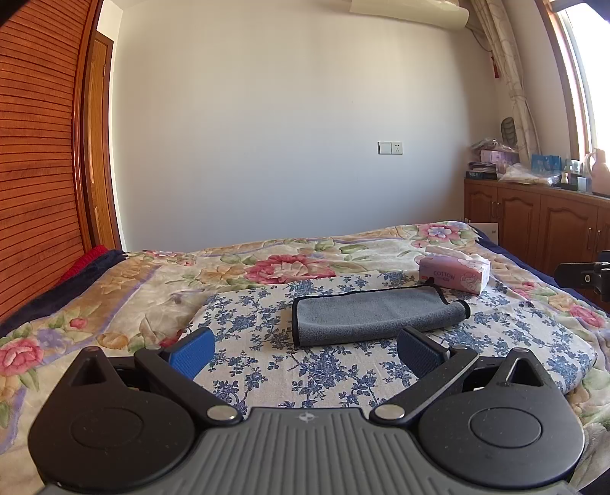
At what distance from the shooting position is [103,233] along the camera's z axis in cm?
149.7

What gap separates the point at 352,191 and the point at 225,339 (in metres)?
1.504

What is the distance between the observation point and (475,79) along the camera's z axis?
1524 mm

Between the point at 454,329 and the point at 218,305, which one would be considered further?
the point at 218,305

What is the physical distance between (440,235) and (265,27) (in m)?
1.697

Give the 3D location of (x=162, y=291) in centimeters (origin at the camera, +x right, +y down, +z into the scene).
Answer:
(-39.1, 7.5, 69.1)

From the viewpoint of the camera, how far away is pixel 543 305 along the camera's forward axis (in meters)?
0.468

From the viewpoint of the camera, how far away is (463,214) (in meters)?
1.849

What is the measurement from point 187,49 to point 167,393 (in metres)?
2.122

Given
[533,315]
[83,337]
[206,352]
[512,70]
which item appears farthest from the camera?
[512,70]

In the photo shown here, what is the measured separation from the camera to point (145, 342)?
47.1 centimetres

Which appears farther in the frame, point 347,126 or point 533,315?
point 347,126

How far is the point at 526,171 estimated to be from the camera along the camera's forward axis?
122.6cm

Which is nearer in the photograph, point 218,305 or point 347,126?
point 218,305

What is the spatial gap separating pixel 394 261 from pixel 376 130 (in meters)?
1.202

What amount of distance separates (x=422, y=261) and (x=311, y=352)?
0.351 m

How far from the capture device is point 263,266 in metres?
0.873

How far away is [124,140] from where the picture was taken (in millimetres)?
1529

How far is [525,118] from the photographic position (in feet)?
4.014

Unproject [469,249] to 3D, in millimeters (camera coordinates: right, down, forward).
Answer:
(562, -50, 871)

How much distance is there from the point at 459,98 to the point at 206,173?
185.2 centimetres

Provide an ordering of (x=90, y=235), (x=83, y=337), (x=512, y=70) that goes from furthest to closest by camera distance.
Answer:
1. (x=512, y=70)
2. (x=90, y=235)
3. (x=83, y=337)

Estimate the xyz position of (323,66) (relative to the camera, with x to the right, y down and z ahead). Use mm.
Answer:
(97, -1272, 1498)
